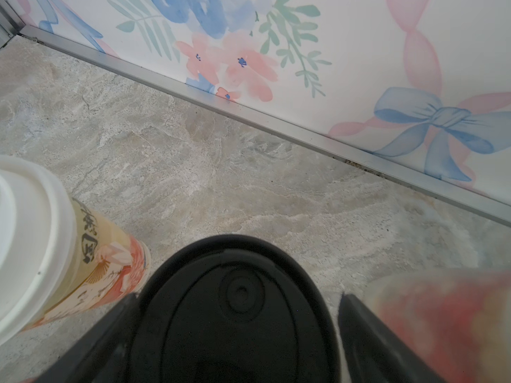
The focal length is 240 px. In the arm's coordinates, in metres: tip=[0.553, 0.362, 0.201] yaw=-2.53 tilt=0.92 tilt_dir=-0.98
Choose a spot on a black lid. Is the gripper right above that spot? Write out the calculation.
Black lid: at (236, 312)
Where the gripper would land: (246, 307)
Offset right in the picture ≈ -0.004 m
Offset up in the picture ≈ -0.002 m
Picture right, in the arm's axes = (cos(yaw), sin(yaw)) = (cos(-2.53), sin(-2.53)) = (-0.819, -0.574)
Picture up, in the arm's axes = (-sin(yaw), cos(yaw)) = (0.574, -0.819)
Move = offset right × picture right + offset up × picture up = -0.004 × (-0.819, -0.574) + (-0.002) × (0.574, -0.819) = (0.002, 0.004) m
New position = tip + move = (0.553, 0.362) + (0.002, 0.004) = (0.555, 0.366) m
Length of the move = √(0.002² + 0.004²) = 0.004 m
Lined up (within 0.02 m)? 0.004 < 0.02, so yes
